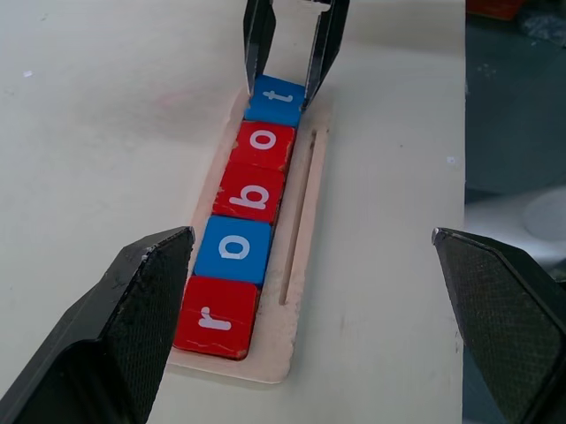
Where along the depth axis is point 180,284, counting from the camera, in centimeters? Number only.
9.1
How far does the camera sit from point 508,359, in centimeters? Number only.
6.9
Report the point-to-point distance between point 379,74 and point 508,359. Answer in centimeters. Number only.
21.3
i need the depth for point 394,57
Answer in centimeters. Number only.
24.8
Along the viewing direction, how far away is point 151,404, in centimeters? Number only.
7.3
